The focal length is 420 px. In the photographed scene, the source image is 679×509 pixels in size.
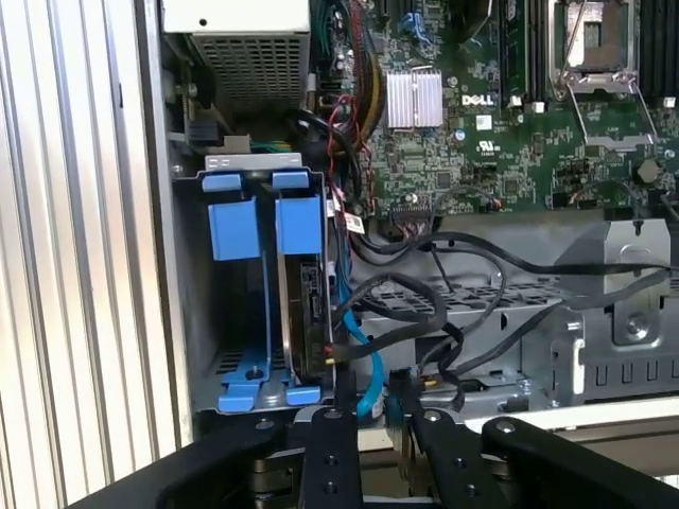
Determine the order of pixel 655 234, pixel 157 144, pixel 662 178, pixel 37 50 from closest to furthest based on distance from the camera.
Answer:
pixel 157 144
pixel 655 234
pixel 37 50
pixel 662 178

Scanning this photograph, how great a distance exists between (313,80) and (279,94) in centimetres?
6.6

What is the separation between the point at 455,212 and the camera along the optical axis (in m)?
0.34

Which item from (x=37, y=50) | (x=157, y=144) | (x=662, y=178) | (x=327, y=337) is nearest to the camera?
(x=157, y=144)

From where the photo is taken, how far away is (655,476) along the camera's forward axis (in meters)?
0.21

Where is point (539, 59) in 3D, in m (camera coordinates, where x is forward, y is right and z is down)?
(0.328, 0.158, -0.158)

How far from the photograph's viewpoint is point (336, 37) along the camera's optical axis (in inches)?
11.66

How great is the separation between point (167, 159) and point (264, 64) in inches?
2.99

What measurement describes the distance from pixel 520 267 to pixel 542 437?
0.27 metres

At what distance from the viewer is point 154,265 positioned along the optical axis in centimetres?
33.3

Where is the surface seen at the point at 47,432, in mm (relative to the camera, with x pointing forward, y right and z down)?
(331, -233, 137)

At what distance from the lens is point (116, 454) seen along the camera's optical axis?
0.34 m

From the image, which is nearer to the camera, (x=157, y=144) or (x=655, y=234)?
(x=157, y=144)

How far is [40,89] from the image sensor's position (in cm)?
31.4

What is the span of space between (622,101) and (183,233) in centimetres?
36.8

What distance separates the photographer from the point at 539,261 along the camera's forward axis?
0.37 m

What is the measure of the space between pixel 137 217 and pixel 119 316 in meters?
0.08

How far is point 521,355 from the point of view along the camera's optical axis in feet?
0.89

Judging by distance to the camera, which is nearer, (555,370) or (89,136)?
(555,370)

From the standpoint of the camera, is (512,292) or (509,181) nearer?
(512,292)

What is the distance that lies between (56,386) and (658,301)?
1.475 feet

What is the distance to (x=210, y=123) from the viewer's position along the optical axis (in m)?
0.20

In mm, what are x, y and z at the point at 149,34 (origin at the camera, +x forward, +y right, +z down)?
(169, -77, -92)
